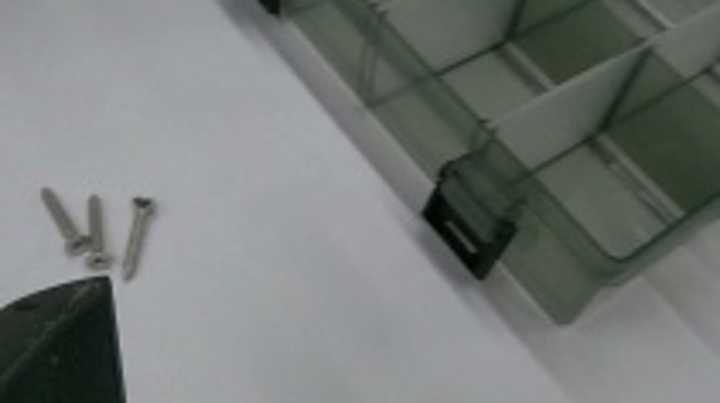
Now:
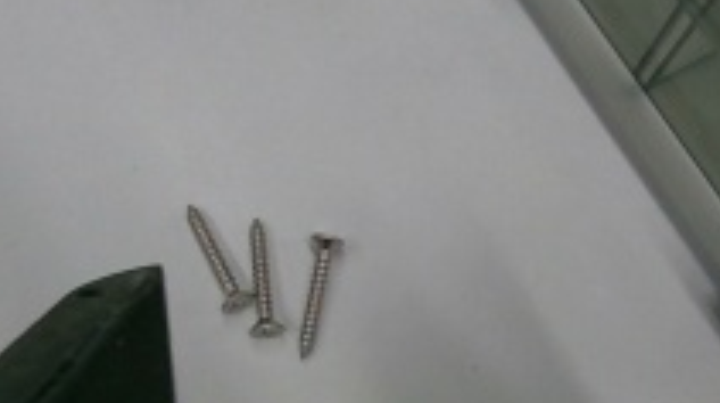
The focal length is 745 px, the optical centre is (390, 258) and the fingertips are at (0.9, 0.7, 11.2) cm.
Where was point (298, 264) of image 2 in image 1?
[123, 220]
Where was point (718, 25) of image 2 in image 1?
[391, 54]
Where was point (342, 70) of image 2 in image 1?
[156, 100]
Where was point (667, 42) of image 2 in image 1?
[367, 68]
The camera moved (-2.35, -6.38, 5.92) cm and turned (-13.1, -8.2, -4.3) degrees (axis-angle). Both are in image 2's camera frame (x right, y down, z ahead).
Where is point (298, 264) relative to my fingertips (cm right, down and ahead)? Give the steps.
In image 1: (123, 220)
Lens distortion: small
With the camera's turn undone = (123, 220) rotated by (13.1, 8.2, 4.3) degrees = (240, 33)
Parallax in y = 33 - 264 = -231 px
Pixels from centre = 33 - 258 = -225 px
Depth = (focal length * move down - pixels from centre * move ahead) / parallax = (745 * (-6.38) - (-225) * 5.92) / (-231) = (-4753.1 - (-1332)) / (-231) = -3421.1 / (-231) = 14.8 cm
Right of the camera = (x - centre x) * depth / focal length = (298 - 390) * 14.8 / 745 = -1.8 cm
Down from the camera = (y - centre y) * depth / focal length = (264 - 258) * 14.8 / 745 = 0.1 cm
Offset = (right, down, depth) - fingertips = (-1.8, 0.1, 14.8) - (0.9, 0.7, 11.2) = (-2.7, -0.6, 3.6) cm
Between the fingers? no
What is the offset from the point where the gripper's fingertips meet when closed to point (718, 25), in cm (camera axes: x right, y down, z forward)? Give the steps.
In image 1: (391, 54)
Lens distortion: small
With the camera's turn undone = (391, 54) rotated by (13.1, 8.2, 4.3) degrees = (528, -144)
Parallax in x = 528 - 718 = -190 px
Pixels from centre = 528 - 390 = 138 px
Depth = (focal length * move right - pixels from centre * move ahead) / parallax = (745 * (-2.35) - 138 * 5.92) / (-190) = (-1750.75 - 816.96) / (-190) = -2567.71 / (-190) = 13.5 cm
Right of the camera = (x - centre x) * depth / focal length = (718 - 390) * 13.5 / 745 = 5.9 cm
Down from the camera = (y - centre y) * depth / focal length = (25 - 258) * 13.5 / 745 = -4.2 cm
Offset = (right, down, depth) - fingertips = (5.9, -4.2, 13.5) - (0.9, 0.7, 11.2) = (5.0, -4.9, 2.3) cm
Between the fingers? no
